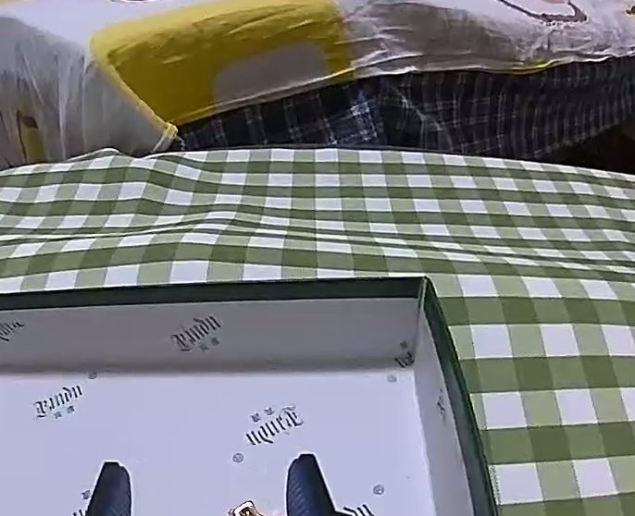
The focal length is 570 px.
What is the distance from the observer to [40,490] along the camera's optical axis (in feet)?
0.491

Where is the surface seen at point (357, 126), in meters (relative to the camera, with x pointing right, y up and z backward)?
(0.038, 0.117, -0.496)

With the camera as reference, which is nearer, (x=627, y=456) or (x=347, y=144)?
(x=627, y=456)

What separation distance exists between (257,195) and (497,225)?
0.139 m

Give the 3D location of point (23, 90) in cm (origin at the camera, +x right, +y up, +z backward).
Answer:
(-28.3, 17.9, -49.8)

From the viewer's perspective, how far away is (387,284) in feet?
0.594

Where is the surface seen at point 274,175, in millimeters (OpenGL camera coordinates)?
(-26, 52, -352)

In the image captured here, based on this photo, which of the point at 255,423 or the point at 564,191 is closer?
the point at 255,423

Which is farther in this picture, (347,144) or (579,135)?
(579,135)

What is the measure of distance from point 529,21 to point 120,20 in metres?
0.514

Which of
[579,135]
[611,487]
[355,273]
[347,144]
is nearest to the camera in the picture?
[611,487]

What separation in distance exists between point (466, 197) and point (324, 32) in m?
0.207

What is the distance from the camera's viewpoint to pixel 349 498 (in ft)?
0.500

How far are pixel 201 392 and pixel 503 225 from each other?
0.666ft

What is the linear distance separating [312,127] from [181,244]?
275 millimetres

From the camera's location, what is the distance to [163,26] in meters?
0.387

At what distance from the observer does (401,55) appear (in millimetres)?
515

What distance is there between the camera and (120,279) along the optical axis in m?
0.219

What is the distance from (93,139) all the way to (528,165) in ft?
1.008

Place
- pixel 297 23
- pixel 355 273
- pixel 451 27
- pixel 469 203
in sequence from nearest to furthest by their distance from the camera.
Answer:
pixel 355 273, pixel 469 203, pixel 297 23, pixel 451 27

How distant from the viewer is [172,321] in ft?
0.601

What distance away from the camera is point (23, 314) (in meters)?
0.179

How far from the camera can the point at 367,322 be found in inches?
7.29
